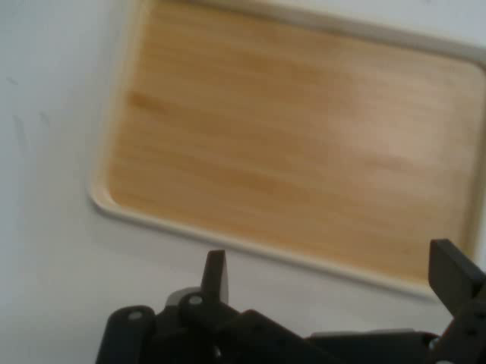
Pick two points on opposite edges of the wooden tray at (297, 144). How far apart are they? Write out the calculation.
Real size ≈ 28.4 cm
Opposite edges: (124, 96), (471, 185)
Size in pixels = √((471 - 124)² + (185 - 96)²) = 358 px
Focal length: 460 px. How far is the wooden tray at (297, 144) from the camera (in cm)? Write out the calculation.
Depth = focal length × real size / size in pixels = 460 × 28.4 / 358 = 36.5 cm
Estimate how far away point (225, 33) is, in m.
0.386
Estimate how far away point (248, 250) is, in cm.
36.1
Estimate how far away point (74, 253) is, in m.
0.372
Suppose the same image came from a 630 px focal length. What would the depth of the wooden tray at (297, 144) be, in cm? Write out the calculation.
Depth = focal length × real size / size in pixels = 630 × 28.4 / 358 = 50.0 cm
